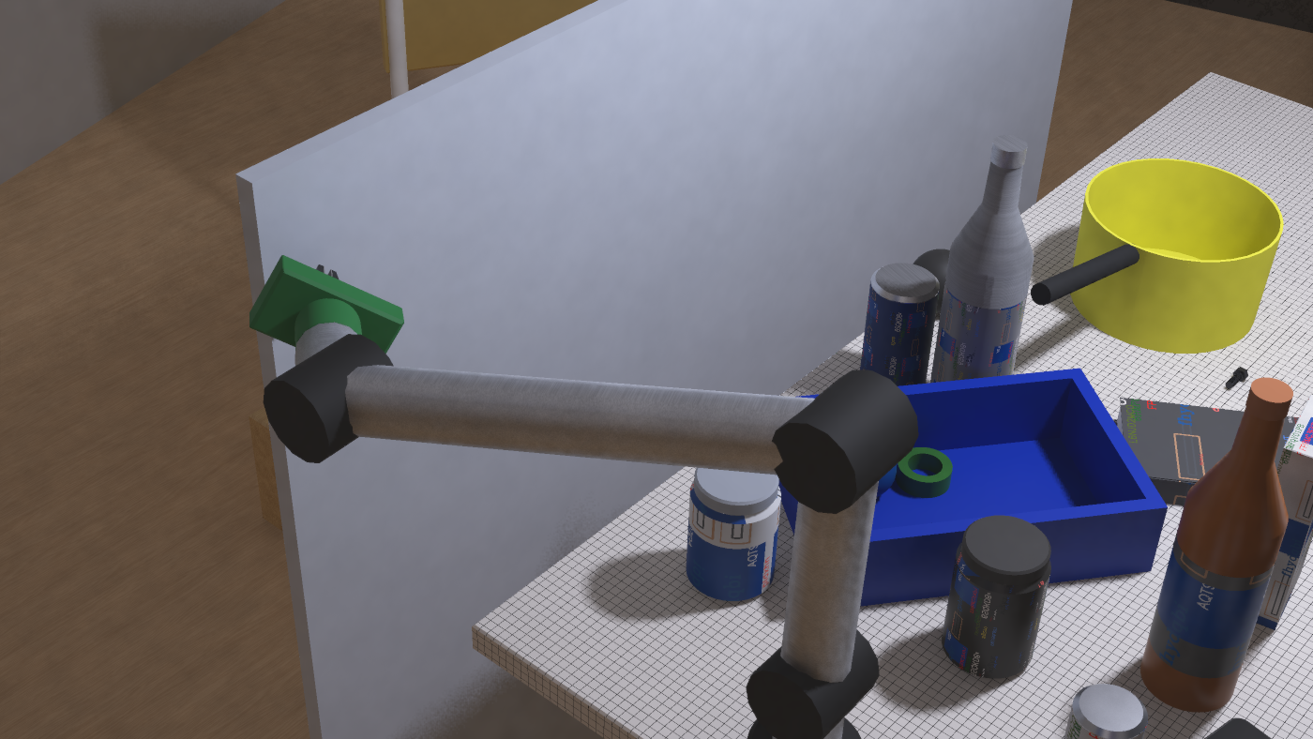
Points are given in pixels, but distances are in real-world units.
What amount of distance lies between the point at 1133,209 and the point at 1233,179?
11.0 centimetres

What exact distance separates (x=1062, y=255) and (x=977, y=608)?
2.185 ft

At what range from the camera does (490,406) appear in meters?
1.25

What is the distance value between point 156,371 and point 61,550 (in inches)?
18.26

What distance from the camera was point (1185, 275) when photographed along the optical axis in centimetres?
179.1

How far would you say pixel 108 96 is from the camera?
3.87 metres

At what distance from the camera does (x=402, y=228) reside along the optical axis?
1.57 meters

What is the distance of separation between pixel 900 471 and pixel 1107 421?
0.627 ft

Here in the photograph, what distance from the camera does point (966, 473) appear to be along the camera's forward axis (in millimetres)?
1686

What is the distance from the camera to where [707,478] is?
1.50 metres

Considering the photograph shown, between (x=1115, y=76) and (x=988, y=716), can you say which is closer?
(x=988, y=716)

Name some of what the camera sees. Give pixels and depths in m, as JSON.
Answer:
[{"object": "bottle", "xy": [1221, 564], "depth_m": 1.365}]

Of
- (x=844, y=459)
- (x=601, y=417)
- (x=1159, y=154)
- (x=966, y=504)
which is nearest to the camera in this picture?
(x=844, y=459)

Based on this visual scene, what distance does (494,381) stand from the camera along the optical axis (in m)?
1.26

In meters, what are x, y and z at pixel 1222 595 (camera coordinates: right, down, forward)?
(0.433, 0.173, 1.381)

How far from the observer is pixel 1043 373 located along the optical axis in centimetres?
169.2

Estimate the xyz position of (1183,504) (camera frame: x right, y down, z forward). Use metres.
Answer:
(0.485, 0.124, 1.661)
